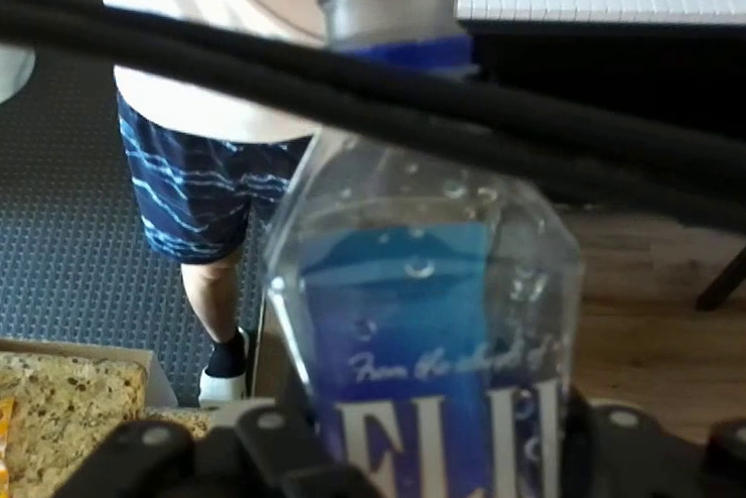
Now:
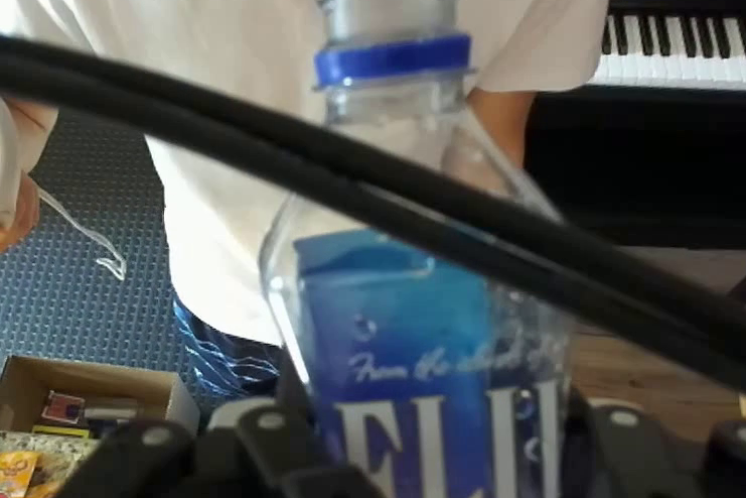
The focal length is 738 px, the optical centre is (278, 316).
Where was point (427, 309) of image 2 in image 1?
moved
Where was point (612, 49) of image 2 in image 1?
out of view
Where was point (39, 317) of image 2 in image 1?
[6, 305]
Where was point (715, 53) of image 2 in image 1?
out of view
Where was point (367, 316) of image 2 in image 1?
moved
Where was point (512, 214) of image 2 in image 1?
moved
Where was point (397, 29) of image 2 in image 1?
moved
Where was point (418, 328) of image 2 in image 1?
moved
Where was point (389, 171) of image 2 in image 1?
moved
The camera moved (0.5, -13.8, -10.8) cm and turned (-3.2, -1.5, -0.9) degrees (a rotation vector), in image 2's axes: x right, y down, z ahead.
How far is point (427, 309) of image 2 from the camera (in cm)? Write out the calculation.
Same point in image 1: it moved, so can't triangulate
Depth ≈ 13.3 cm
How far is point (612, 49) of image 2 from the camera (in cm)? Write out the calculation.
Same point in image 1: out of view, so can't triangulate
Depth ≈ 129.0 cm
